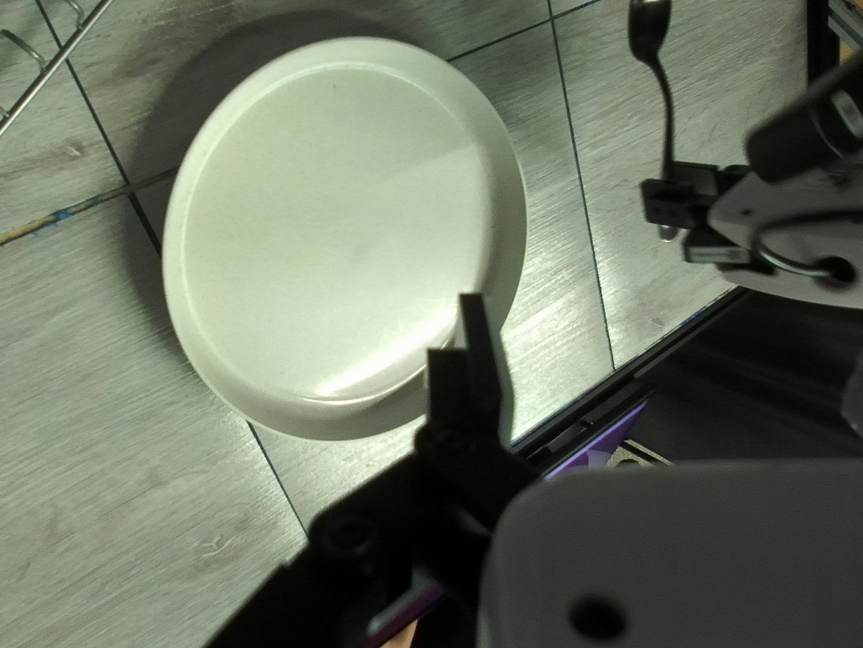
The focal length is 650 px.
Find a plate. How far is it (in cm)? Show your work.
Location: (347, 212)
Edge pixels: (209, 386), (473, 85)
Size in the image = sqrt((473 - 209)^2 + (386 - 85)^2) = 400 px
Actual size ≈ 25.2 cm
Distance = focal length * actual size / size in the image = 650 * 25.2 / 400 = 41.0 cm
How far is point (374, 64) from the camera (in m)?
0.39
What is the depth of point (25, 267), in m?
0.33
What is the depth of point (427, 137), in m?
0.43
